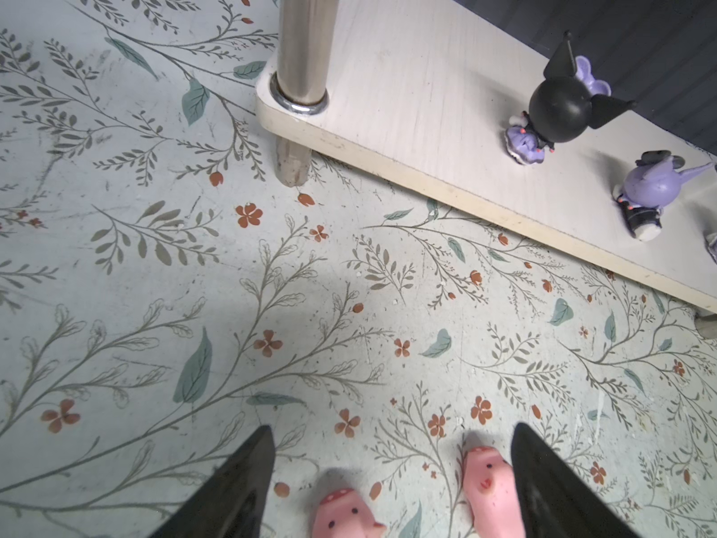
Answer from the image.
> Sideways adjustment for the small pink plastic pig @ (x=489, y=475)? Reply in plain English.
The sideways correction needed to align the end effector with the small pink plastic pig @ (x=489, y=475) is 55 millimeters right.
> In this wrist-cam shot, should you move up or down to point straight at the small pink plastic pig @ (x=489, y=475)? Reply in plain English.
To face the small pink plastic pig @ (x=489, y=475) head-on, the arm should shift in its camera frame down.
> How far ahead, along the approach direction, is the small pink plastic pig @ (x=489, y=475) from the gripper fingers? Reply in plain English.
The fingertips would draw even with the small pink plastic pig @ (x=489, y=475) after a forward move of 41 millimeters.
